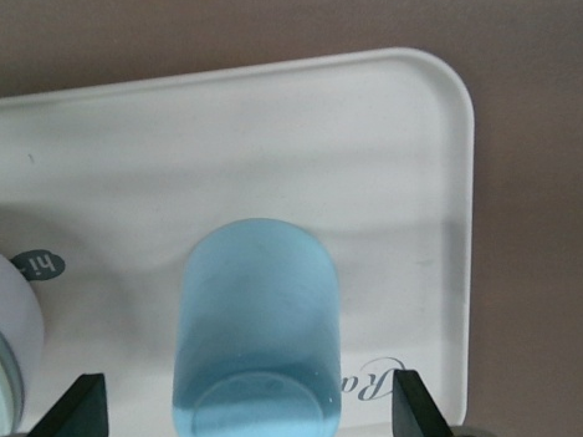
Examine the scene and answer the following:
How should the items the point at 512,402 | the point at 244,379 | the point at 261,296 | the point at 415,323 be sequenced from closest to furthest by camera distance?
1. the point at 244,379
2. the point at 261,296
3. the point at 415,323
4. the point at 512,402

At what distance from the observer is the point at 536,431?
28.5cm

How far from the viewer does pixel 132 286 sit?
0.750 ft

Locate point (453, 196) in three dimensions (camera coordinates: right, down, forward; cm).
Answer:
(7.4, -1.0, 22.1)

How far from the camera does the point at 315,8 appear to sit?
7.39 inches

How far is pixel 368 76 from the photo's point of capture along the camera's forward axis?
0.648 ft

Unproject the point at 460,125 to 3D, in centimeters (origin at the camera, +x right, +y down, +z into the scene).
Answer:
(7.3, -4.0, 20.7)

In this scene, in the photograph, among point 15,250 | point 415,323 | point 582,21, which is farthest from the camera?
point 415,323

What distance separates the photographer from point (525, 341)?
0.851 ft

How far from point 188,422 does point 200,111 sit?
0.389ft

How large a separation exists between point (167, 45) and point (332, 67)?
67 millimetres

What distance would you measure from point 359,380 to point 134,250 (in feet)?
0.44

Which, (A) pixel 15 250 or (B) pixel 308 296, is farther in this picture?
(A) pixel 15 250

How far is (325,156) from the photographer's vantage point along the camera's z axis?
210 millimetres

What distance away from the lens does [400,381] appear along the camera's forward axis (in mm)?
143

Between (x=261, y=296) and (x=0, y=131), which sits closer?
(x=261, y=296)

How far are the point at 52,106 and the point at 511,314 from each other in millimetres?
240

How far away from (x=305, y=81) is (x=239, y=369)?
0.12 metres

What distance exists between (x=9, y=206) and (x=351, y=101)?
0.513 ft

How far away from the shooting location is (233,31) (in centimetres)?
18.9

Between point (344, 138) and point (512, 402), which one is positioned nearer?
point (344, 138)

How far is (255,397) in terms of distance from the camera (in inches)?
5.75

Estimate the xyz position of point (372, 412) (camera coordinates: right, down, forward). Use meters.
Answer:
(0.044, 0.106, 0.268)
